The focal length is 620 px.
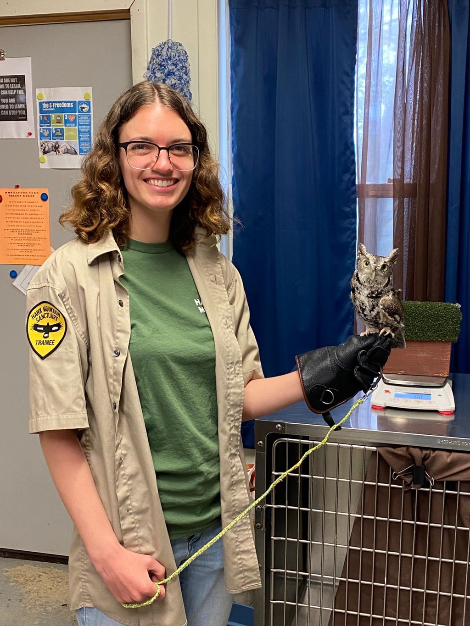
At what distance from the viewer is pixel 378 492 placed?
1.49 metres

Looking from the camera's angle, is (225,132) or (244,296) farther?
(225,132)

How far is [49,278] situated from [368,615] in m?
1.14

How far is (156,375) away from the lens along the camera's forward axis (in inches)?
43.5

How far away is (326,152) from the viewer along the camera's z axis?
2053 millimetres

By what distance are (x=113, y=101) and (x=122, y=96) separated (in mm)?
1229

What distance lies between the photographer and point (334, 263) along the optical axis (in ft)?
6.91

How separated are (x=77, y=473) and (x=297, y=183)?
4.41ft

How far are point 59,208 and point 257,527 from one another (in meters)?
1.51

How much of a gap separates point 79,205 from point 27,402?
1590 mm

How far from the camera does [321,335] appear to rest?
2.14 meters

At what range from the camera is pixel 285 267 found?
2.13m

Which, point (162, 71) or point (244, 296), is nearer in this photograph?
point (244, 296)

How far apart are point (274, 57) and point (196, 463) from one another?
1455mm

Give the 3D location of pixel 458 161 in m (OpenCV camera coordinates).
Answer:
(0.70, -0.47, 1.91)

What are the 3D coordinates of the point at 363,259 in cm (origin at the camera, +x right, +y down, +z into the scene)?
(27, -11, 127)

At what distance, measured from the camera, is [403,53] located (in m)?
1.93

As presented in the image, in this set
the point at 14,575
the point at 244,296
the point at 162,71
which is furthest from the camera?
the point at 14,575

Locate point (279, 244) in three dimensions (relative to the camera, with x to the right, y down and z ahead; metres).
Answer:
(0.15, -0.24, 2.12)

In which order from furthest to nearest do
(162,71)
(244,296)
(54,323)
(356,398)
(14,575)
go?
(14,575) → (162,71) → (356,398) → (244,296) → (54,323)

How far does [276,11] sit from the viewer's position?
2.02m

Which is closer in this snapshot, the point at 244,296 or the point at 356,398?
the point at 244,296

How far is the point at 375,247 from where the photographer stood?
2094 mm
